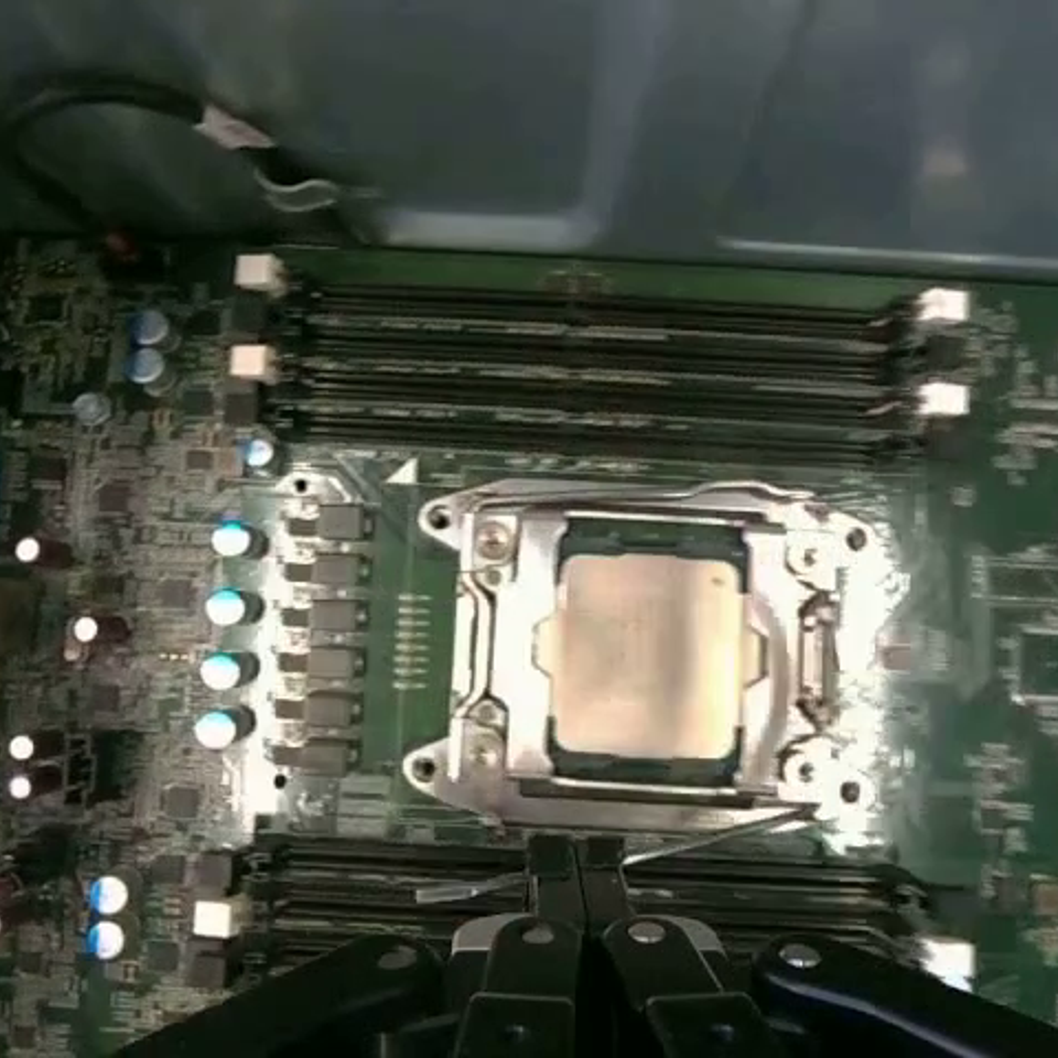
Question: Can I get the width of the cpu cover? Use a full sentence.
Answer: A grasp on the cpu cover requires a jaw opening of about 9 centimeters.

Question: The cpu cover is how far from the camera? Use a full sentence.
Answer: From where the picture was taken, the cpu cover is about 19 centimeters away.

